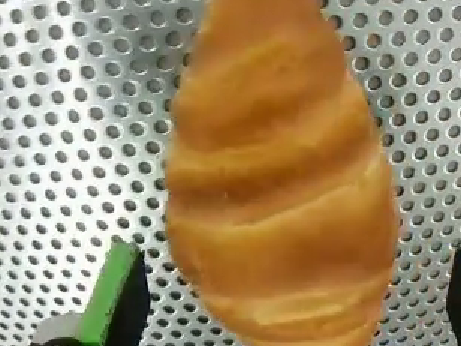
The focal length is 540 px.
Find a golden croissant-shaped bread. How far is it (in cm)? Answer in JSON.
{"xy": [279, 184], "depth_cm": 13.4}
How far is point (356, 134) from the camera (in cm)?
14.1
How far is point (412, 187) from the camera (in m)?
0.19
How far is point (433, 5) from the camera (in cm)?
16.3
